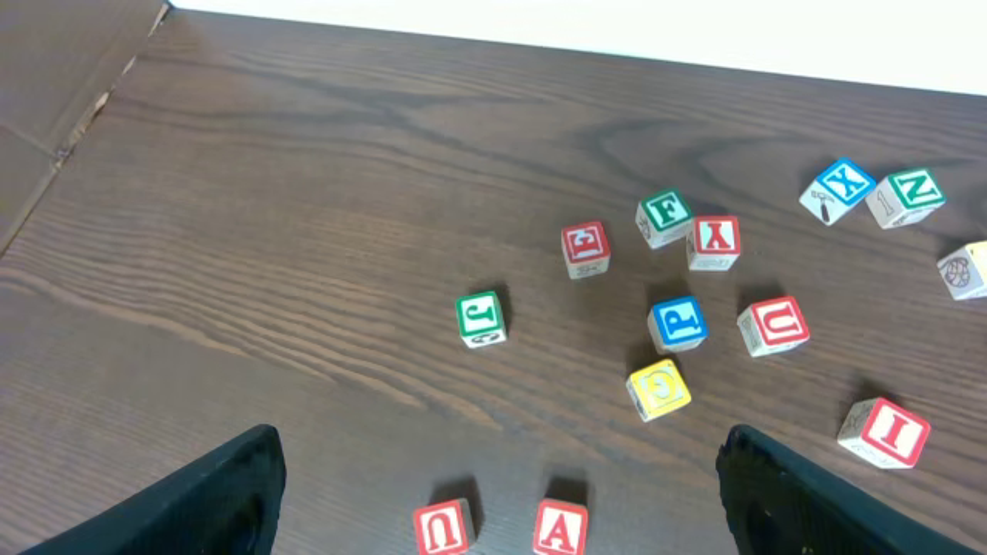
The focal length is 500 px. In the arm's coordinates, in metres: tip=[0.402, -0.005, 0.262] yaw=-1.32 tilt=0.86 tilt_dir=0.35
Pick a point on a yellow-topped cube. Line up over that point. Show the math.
Yellow-topped cube: at (656, 386)
Going straight down, the gripper lands at: (538, 479)
Gap right in the image ≈ 0.079 m
Gap up in the image ≈ 0.057 m
Image right, in the arm's axes = (cos(yaw), sin(yaw)) = (cos(-1.32), sin(-1.32)) = (0.248, -0.969)
Image up, in the arm's axes = (-sin(yaw), cos(yaw)) = (0.969, 0.248)
Move = gap right × image right + gap up × image up = 0.079 × (0.248, -0.969) + 0.057 × (0.969, 0.248) = (0.075, -0.062) m
Target = tip + move = (0.402, -0.005) + (0.075, -0.062) = (0.477, -0.067) m
Distance to move = √(0.075² + (-0.062)²) = 0.097 m
Lined up before the move (within 0.02 m)? 0.097 ≥ 0.02, so no
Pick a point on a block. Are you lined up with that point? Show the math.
Block: at (882, 432)
Going straight down, the gripper lands at: (538, 479)
Gap right in the image ≈ 0.208 m
Gap up in the image ≈ 0.027 m
Image right, in the arm's axes = (cos(yaw), sin(yaw)) = (cos(-1.32), sin(-1.32)) = (0.248, -0.969)
Image up, in the arm's axes = (-sin(yaw), cos(yaw)) = (0.969, 0.248)
Move = gap right × image right + gap up × image up = 0.208 × (0.248, -0.969) + 0.027 × (0.969, 0.248) = (0.078, -0.195) m
Target = tip + move = (0.402, -0.005) + (0.078, -0.195) = (0.480, -0.200) m
Distance to move = √(0.078² + (-0.195)²) = 0.210 m
Lined up (within 0.02 m)? 0.210 ≥ 0.02, so no
